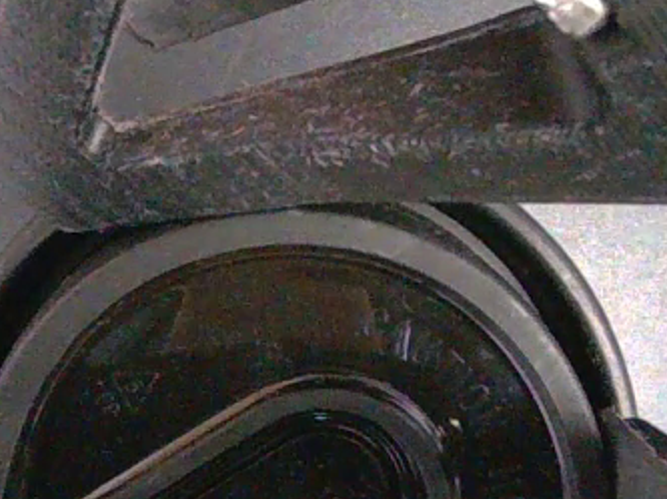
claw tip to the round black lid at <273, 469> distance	0.007m
